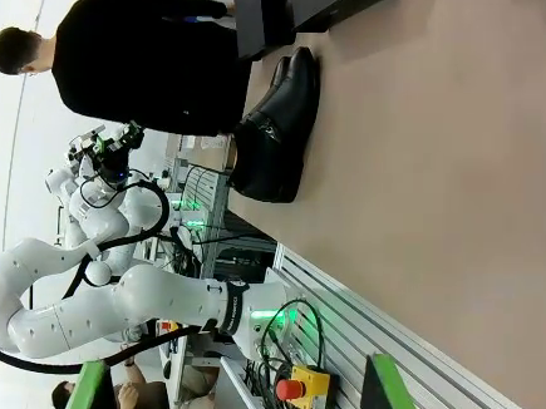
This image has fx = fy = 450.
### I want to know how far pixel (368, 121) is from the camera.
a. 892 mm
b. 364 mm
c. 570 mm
c. 570 mm

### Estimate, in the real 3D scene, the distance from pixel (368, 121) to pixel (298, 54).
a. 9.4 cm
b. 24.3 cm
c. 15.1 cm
b. 24.3 cm

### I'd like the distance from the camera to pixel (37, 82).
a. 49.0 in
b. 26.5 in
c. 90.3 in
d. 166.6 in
d. 166.6 in

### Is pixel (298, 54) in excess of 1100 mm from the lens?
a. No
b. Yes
a. No

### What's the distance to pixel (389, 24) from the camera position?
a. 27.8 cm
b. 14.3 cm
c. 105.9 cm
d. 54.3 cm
d. 54.3 cm

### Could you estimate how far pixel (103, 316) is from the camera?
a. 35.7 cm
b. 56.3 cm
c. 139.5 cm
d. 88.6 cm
d. 88.6 cm

